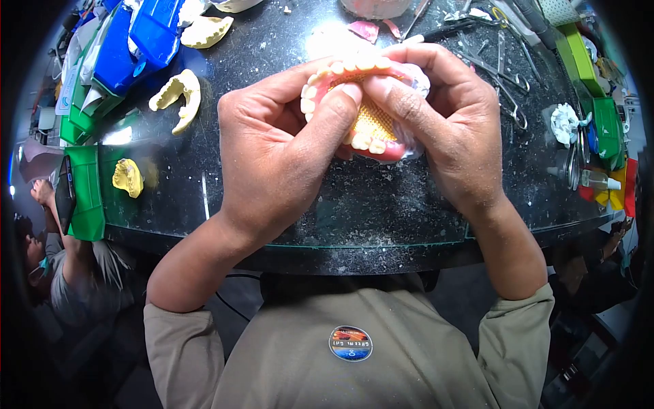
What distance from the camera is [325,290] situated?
0.288 m

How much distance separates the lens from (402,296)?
0.871ft

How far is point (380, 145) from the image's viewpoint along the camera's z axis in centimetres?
11.2

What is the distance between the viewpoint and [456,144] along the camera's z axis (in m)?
0.094

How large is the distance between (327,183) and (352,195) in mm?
25

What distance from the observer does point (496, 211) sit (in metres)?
0.116

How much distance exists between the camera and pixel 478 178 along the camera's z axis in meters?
0.100

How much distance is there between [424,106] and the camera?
0.094 meters

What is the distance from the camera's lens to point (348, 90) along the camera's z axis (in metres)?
0.103

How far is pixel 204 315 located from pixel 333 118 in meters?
0.254

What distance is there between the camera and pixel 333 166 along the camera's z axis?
0.185 m

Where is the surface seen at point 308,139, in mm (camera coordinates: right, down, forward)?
(-11, -26, 90)

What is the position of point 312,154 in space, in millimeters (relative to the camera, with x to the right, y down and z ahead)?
(-9, -20, 90)

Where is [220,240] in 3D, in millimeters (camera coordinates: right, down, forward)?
(-72, 26, 120)
